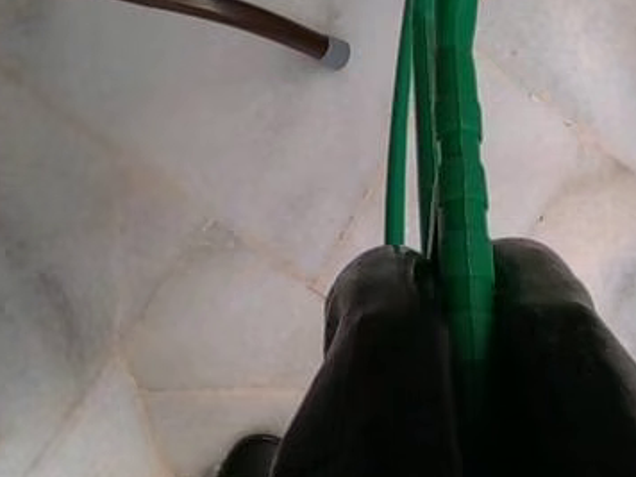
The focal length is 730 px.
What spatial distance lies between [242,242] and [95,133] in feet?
0.53

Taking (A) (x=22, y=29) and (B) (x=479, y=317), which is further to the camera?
(A) (x=22, y=29)

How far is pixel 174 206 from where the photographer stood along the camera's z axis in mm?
640

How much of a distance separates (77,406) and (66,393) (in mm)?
14

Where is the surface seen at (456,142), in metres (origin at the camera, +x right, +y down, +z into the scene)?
(0.016, -0.011, 0.081)

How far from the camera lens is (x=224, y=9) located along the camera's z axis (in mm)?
555

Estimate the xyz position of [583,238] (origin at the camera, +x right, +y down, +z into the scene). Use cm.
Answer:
(23.8, 0.0, 63.7)

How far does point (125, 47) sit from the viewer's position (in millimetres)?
649

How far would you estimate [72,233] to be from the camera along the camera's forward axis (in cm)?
64.1

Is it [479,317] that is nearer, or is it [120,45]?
[479,317]

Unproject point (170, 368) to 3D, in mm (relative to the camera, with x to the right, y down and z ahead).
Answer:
(-127, 113, 631)

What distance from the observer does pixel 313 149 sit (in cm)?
64.0

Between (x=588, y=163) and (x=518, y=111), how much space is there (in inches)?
3.09

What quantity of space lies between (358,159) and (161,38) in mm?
206

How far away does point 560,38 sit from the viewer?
0.65 meters

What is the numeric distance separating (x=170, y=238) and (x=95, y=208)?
0.07 meters

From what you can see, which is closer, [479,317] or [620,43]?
[479,317]

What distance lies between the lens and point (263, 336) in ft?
2.07

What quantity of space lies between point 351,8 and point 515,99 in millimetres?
169

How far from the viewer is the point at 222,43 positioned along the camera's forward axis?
64.8 centimetres

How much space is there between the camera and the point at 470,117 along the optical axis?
3.24 inches
